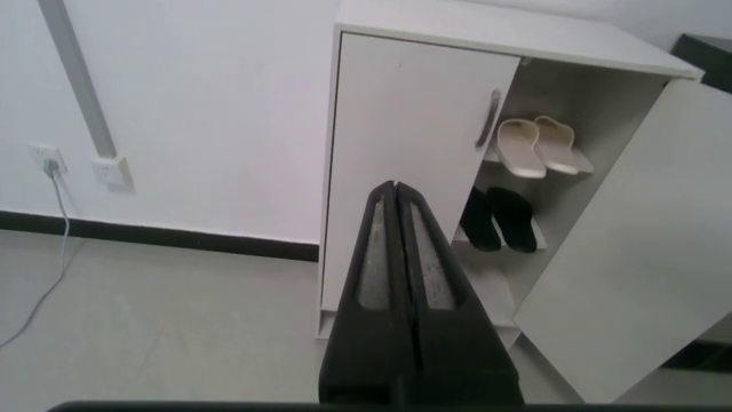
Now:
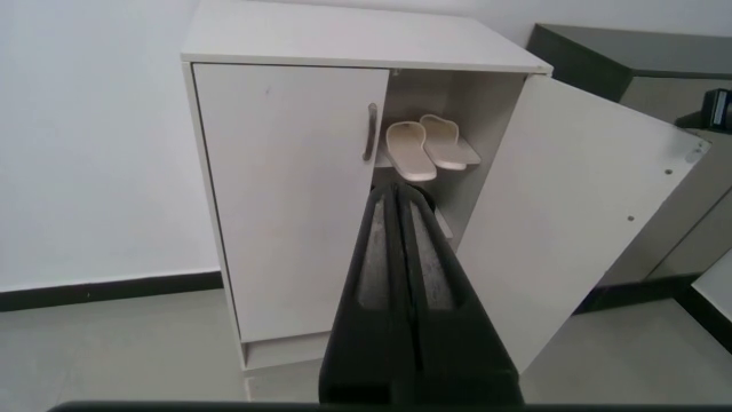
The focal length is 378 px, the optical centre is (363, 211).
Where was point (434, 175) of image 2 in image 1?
[543, 174]
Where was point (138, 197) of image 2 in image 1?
[256, 162]
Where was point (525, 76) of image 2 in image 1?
[667, 80]
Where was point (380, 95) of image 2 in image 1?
[505, 83]
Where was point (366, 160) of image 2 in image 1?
[478, 147]
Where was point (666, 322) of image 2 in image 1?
out of view
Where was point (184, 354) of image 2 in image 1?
[268, 311]
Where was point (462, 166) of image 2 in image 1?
[575, 171]
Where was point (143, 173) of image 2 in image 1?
[265, 140]
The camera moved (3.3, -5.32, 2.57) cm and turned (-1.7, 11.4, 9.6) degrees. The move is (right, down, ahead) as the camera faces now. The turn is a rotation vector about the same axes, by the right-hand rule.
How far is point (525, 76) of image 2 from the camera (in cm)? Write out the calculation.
Match in image 1: (667, 80)
Lens distortion: small
With the camera's turn undone = (667, 80) rotated by (1.7, -11.4, -9.6) degrees = (539, 46)
Disparity in y = 46 - 76 = -30 px
Pixels from centre = 46 - 211 = -165 px
Depth = (focal length · move down - pixels from centre · move ahead) / disparity = (378 · (-5.32) - (-165) · 2.57) / (-30) = (-2010.96 - (-424.05)) / (-30) = -1586.91 / (-30) = 52.9 cm
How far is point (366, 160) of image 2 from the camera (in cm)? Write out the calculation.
Match in image 1: (478, 147)
Lens distortion: small
With the camera's turn undone = (478, 147) rotated by (1.7, -11.4, -9.6) degrees = (388, 126)
Disparity in y = 126 - 160 = -34 px
Pixels from centre = 126 - 211 = -85 px
Depth = (focal length · move down - pixels from centre · move ahead) / disparity = (378 · (-5.32) - (-85) · 2.57) / (-34) = (-2010.96 - (-218.45)) / (-34) = -1792.51 / (-34) = 52.7 cm
